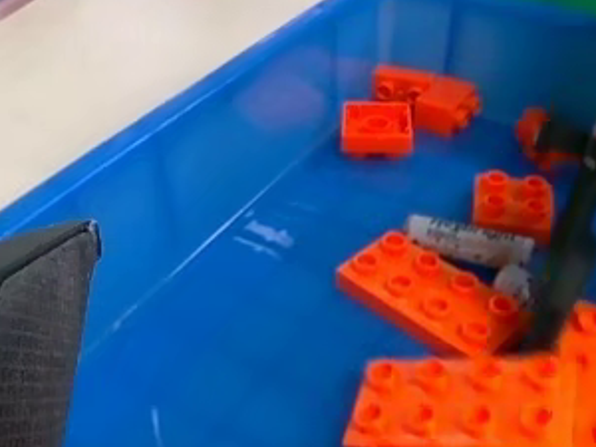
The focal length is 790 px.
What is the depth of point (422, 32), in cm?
37.4
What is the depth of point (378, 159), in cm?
34.4
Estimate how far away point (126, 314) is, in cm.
26.5
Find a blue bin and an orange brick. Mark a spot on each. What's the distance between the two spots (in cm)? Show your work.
Blue bin: at (227, 352), depth: about 25.3 cm
Orange brick: at (396, 279), depth: about 26.6 cm
Difference across the image: about 6.0 cm
Depth difference = 26.6 - 25.3 = 1.3 cm
Straight-line distance = sqrt(difference across the image^2 + depth difference^2) = sqrt(6.0^2 + 1.3^2) = 6.1 cm
